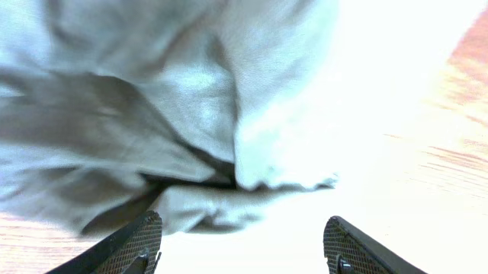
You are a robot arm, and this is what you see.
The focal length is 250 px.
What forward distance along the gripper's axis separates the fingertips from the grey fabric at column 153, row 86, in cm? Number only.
8.6
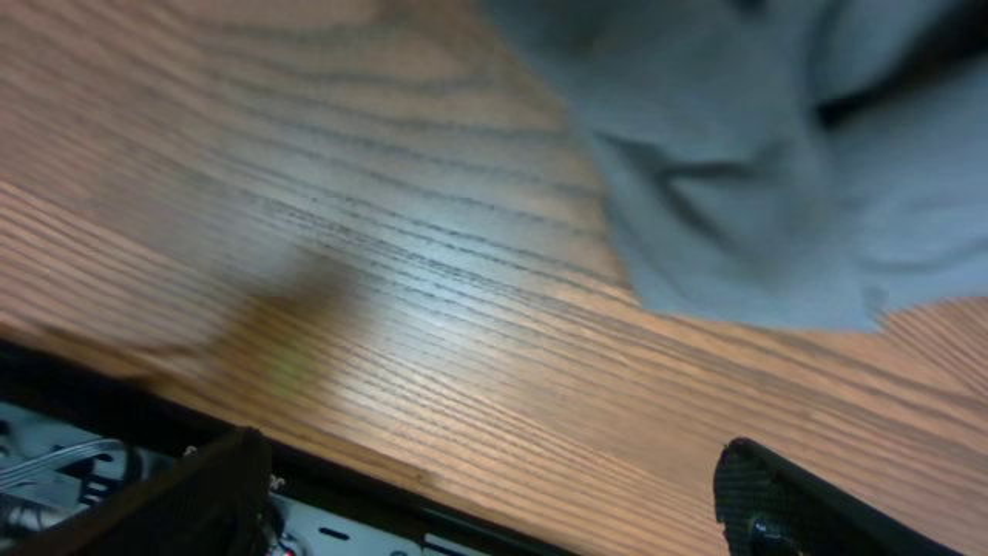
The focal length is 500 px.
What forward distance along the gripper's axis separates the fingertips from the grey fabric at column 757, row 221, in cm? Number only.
9.8
